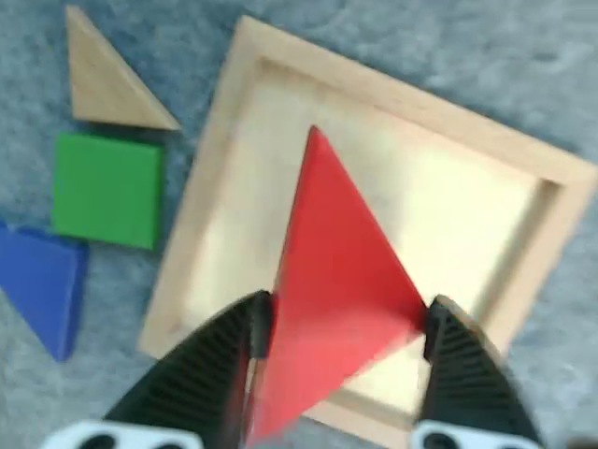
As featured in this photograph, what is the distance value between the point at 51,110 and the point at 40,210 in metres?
0.036

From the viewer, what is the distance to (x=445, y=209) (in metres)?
0.143

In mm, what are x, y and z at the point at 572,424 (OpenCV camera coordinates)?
(100, 76, 160)

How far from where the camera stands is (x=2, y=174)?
0.501 ft

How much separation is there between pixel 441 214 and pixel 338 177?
0.054 m

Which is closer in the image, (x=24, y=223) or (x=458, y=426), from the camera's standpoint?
(x=458, y=426)

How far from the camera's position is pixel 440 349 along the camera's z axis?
0.098 metres

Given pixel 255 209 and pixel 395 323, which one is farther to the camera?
pixel 255 209

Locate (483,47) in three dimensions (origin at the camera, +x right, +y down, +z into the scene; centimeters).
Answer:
(5.4, -5.6, 13.3)

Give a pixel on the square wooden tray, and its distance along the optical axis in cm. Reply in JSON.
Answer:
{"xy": [272, 43], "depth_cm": 12.9}

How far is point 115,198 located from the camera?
0.143 m

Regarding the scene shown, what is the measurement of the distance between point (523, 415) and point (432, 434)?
0.063 ft

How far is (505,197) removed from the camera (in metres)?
0.141

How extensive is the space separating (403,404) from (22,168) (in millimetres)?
165

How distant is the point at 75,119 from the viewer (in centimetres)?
14.7

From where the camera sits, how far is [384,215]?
14.5 cm

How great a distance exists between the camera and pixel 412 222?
0.145m

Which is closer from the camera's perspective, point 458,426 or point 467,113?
point 458,426

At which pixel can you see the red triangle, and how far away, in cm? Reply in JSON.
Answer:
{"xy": [337, 299], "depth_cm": 11.1}
